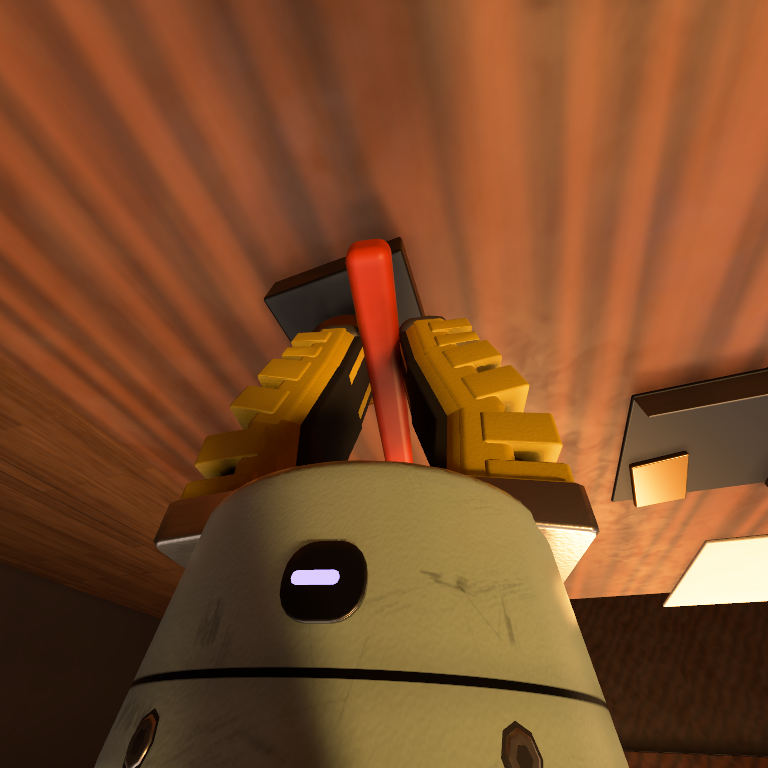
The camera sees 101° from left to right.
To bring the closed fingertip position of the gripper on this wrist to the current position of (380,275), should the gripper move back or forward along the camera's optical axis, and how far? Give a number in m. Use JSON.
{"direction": "back", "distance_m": 0.024}

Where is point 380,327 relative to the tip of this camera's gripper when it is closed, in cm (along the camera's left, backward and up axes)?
(0.1, 1.2, 1.5)

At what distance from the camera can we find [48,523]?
211.6 cm

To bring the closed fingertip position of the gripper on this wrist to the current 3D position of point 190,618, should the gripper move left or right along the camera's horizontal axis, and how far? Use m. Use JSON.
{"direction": "left", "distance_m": 0.023}

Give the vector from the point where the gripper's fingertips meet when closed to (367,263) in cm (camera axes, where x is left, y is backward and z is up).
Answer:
(0.5, 2.6, 3.1)

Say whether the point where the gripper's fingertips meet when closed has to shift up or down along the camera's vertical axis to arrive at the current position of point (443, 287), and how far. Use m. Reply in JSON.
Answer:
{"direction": "up", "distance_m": 0.060}

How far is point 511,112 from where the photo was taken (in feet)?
0.502

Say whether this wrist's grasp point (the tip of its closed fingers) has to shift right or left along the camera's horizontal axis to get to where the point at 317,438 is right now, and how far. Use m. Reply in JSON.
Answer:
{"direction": "left", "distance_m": 0.018}

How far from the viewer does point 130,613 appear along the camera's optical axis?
3421mm

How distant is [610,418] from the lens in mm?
287

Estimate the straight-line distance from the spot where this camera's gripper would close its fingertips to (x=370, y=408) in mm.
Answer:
173

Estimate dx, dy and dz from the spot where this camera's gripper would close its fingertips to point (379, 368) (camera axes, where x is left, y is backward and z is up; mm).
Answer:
(2, 1, 1)

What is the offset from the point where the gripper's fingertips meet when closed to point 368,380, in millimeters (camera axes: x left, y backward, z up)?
(6, -5, -3)

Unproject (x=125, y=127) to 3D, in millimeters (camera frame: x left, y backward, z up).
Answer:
(132, -161, 131)

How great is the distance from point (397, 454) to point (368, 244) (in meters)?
0.095

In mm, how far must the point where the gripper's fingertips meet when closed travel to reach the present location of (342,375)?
25

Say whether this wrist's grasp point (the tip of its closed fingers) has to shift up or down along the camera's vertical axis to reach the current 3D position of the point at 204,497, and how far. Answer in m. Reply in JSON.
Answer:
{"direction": "down", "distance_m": 0.027}

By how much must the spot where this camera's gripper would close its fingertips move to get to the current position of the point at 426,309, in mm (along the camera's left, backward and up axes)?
(-30, -104, 48)
